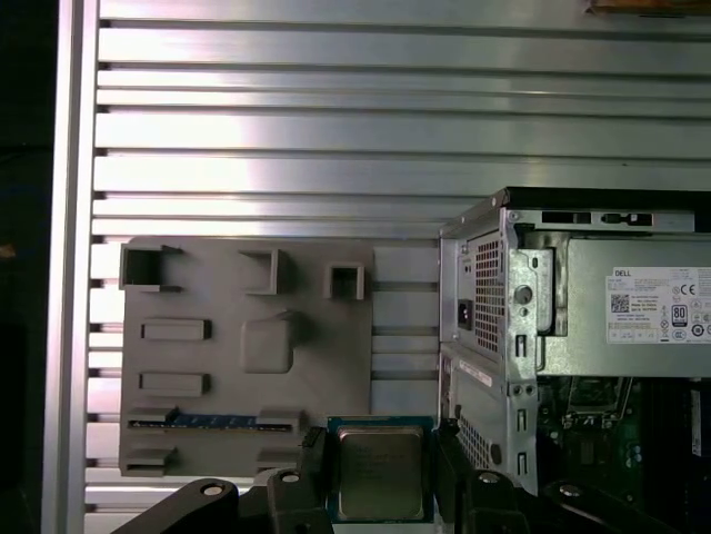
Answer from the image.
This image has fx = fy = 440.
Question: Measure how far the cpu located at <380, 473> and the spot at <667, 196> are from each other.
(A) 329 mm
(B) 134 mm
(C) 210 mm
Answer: (C)

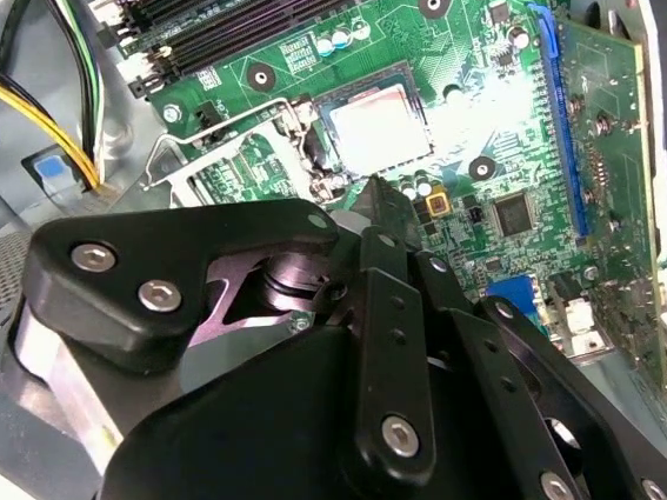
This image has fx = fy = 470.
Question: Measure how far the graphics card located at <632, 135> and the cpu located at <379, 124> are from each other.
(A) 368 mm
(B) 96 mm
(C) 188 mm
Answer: (B)

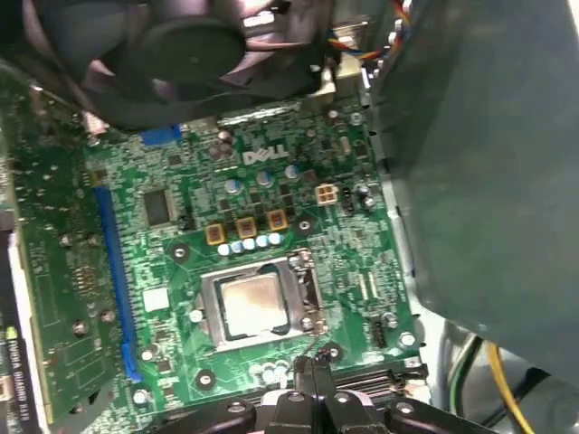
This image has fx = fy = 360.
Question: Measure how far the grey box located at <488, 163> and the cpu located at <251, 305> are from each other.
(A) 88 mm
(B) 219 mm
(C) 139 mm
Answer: (C)

